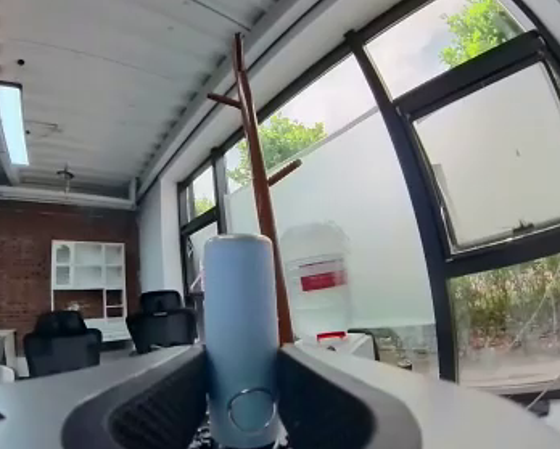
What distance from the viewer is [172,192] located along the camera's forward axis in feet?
10.22

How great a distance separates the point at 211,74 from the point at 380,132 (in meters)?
1.57

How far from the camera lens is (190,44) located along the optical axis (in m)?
1.58

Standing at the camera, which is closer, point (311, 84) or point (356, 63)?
point (356, 63)

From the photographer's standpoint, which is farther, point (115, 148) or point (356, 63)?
point (115, 148)

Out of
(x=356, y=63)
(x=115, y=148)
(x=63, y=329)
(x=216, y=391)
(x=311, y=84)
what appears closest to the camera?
(x=216, y=391)

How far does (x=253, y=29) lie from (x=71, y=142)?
7.992 feet

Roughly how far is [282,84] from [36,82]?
86.86 inches

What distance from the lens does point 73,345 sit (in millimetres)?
1125

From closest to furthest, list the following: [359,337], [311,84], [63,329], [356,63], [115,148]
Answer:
[359,337]
[63,329]
[356,63]
[311,84]
[115,148]

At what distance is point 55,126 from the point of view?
6.134 ft

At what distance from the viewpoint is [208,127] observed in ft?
7.24

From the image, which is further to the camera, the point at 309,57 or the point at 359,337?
the point at 309,57

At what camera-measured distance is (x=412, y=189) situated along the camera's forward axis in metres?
1.17

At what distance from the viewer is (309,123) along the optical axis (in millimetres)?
1792

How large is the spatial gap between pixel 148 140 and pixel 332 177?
7.659 ft

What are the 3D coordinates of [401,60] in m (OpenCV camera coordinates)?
(0.781, -1.002, 1.299)

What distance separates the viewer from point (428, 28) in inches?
45.60

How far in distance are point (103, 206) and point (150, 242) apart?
1.13 m

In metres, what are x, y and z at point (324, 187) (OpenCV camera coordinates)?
(0.302, -0.248, 1.645)

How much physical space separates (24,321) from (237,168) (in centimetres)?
361.5

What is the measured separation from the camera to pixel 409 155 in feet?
3.87

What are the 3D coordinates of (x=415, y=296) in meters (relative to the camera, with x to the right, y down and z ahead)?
(0.720, 0.373, 1.199)
